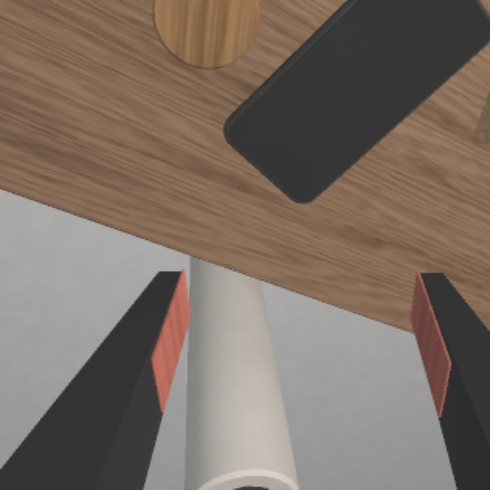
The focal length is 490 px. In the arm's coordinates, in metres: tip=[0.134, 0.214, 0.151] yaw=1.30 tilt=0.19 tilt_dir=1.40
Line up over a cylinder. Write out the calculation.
Cylinder: at (205, 13)
Where the gripper would land: (249, 123)
Gap right in the picture ≈ -0.018 m
Gap up in the picture ≈ 0.058 m
Picture right, in the arm's axes = (cos(yaw), sin(yaw)) = (cos(1.30), sin(1.30)) = (0.267, 0.964)
Picture up, in the arm's axes = (-sin(yaw), cos(yaw)) = (-0.964, 0.267)
Move = gap right × picture right + gap up × picture up = -0.018 × (0.267, 0.964) + 0.058 × (-0.964, 0.267) = (-0.061, -0.002) m
Target = tip + move = (0.134, 0.214) + (-0.061, -0.002) = (0.073, 0.212) m
Length of the move = √((-0.061)² + (-0.002)²) = 0.061 m
Already lined up (within 0.02 m)? 0.061 ≥ 0.02, so no
